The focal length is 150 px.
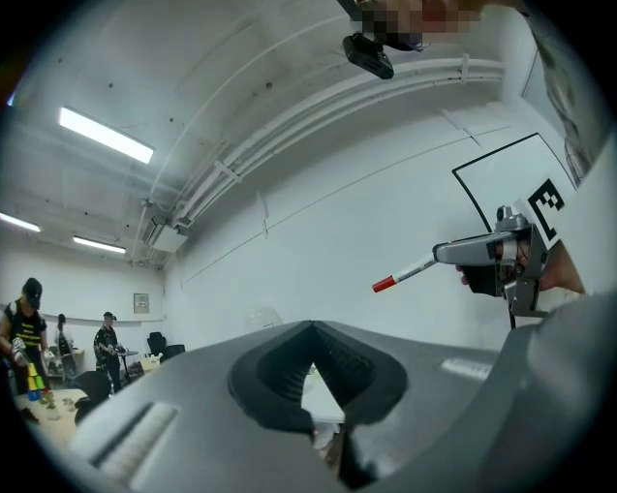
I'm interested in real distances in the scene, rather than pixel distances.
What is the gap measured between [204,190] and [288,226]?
1101 millimetres

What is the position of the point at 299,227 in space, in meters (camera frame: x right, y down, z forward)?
(-0.083, -0.185, 1.381)

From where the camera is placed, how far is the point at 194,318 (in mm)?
1974

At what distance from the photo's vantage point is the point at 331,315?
108.5 cm

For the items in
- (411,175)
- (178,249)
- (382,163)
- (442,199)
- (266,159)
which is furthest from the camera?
(178,249)

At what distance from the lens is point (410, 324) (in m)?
0.82

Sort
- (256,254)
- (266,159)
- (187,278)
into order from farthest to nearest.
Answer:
1. (187,278)
2. (256,254)
3. (266,159)

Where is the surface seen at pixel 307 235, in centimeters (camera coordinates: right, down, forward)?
(-0.9, -9.7, 132.6)

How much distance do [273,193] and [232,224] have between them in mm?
744

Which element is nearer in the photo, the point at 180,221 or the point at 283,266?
the point at 283,266

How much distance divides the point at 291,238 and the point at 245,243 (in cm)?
65.4

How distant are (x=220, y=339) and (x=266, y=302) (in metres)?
1.06

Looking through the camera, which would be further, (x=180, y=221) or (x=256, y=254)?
(x=180, y=221)

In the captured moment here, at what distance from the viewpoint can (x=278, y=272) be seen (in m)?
1.39

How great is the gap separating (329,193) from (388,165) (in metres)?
0.60

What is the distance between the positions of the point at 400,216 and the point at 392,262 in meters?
0.36

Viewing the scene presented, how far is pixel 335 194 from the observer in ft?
4.21

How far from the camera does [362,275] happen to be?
1044 millimetres

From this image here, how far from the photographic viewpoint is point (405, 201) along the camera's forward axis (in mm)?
998

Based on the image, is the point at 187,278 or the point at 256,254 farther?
the point at 187,278

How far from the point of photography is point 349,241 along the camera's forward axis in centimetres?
114.6

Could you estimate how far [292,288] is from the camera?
1.29 metres

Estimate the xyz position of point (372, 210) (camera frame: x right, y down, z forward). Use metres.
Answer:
(0.515, -0.291, 1.106)
